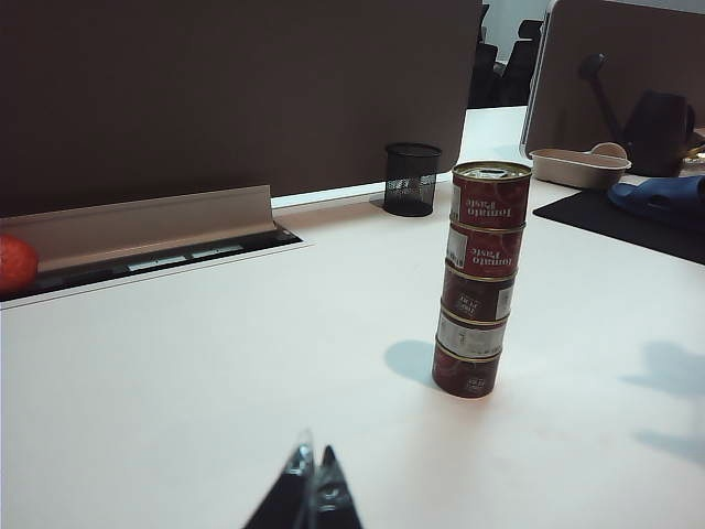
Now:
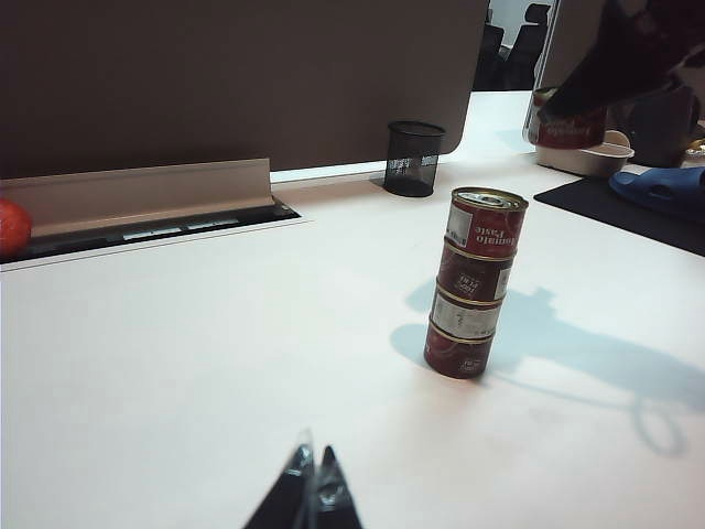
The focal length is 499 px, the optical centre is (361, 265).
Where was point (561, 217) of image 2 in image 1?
[561, 231]
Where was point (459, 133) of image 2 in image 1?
[457, 151]
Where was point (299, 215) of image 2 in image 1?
[300, 239]
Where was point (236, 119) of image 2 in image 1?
[236, 148]
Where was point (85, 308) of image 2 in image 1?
[92, 341]
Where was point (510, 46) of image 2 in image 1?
[505, 62]
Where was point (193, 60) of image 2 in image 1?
[192, 93]
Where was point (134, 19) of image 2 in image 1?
[135, 56]
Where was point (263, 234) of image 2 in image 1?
[265, 260]
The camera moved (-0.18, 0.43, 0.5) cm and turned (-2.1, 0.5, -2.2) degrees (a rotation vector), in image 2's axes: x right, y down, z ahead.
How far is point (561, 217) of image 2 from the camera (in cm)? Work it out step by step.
In image 1: (561, 231)
Lens distortion: small
Without the rotation = (561, 231) rotated by (2.1, -0.5, 2.2) degrees = (558, 220)
Parallax in x = 558 − 561 = -3 px, too small to triangulate
Depth by eye ≈ 76.0 cm
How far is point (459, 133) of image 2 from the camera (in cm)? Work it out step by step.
In image 1: (457, 151)
Lens distortion: small
Without the rotation = (457, 151) rotated by (2.1, -0.5, 2.2) degrees = (458, 136)
Parallax in y = 136 − 133 = 3 px, too small to triangulate
Depth by eye ≈ 95.3 cm
